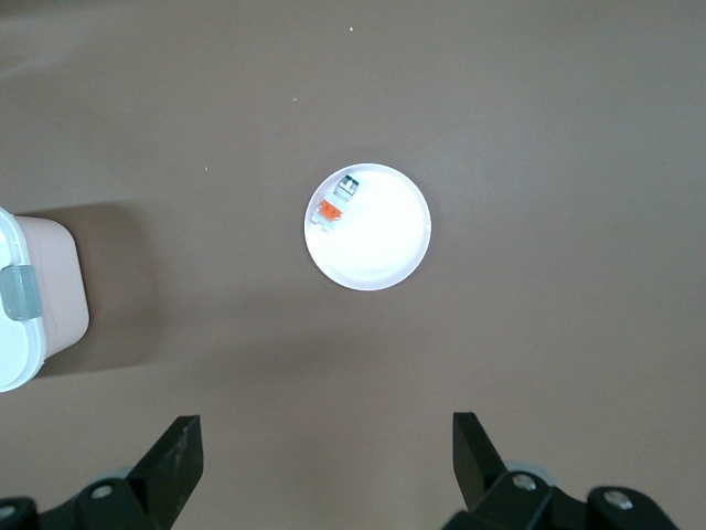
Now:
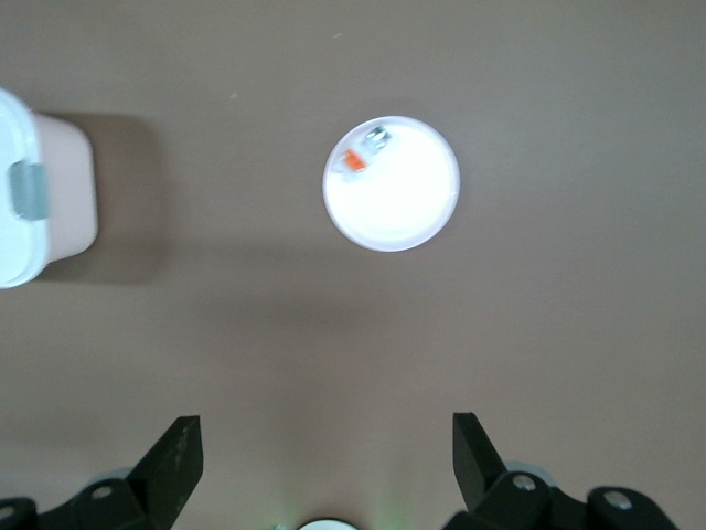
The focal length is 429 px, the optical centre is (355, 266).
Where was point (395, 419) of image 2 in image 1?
[412, 453]
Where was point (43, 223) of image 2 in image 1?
[37, 320]
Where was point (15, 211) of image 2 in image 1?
[10, 313]
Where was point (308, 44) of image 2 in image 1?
[268, 111]
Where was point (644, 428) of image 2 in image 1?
[653, 418]
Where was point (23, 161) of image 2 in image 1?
[12, 265]
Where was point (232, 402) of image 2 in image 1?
[247, 466]
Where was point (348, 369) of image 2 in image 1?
[357, 411]
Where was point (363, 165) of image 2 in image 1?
[338, 213]
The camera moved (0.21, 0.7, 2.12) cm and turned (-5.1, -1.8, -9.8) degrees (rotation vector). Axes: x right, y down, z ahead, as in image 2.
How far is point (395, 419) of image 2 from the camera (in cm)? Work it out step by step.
Match in image 1: (412, 453)
Lens distortion: small
Without the rotation = (412, 453) rotated by (5.1, 1.8, 9.8) degrees = (395, 418)
Parallax in y = 418 − 419 = -1 px, too small to triangulate
Depth by eye ≈ 67.3 cm
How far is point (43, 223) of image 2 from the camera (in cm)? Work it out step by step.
Match in image 1: (37, 320)
Lens distortion: small
Without the rotation = (37, 320) rotated by (5.1, 1.8, 9.8) degrees = (57, 229)
Parallax in x = 57 − 43 = 14 px
Pixels from centre = 57 − 355 = -298 px
Depth = (focal length × move right − pixels from centre × move ahead) / parallax = (429 × 0.21 − (-298) × 2.12) / 14 = (90.09 − (-631.76)) / 14 = 721.85 / 14 = 51.6 cm
